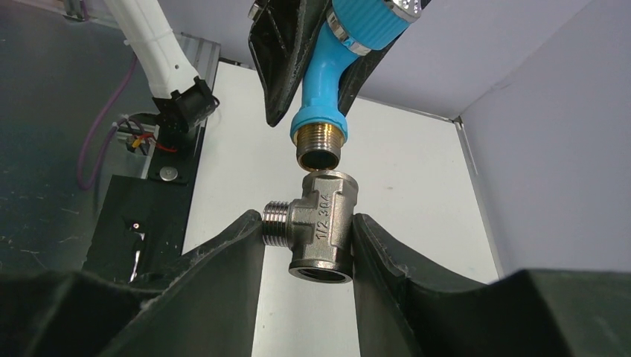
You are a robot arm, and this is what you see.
Need the closer of point x=561, y=341 and point x=291, y=150 to the camera.

point x=561, y=341

What's the depth to point x=101, y=102? Use millimetres.

602

Where along the depth axis is point x=623, y=114, counting from the camera? Use millimetres.

602

Give the depth of point x=309, y=68 relative to the camera. Use millimetres.

164

Tell me which of point x=33, y=50 and point x=391, y=275 is more distant from the lens.

point x=33, y=50

Measure point x=623, y=114 to point x=101, y=102, straight line. Use millimetres.

990

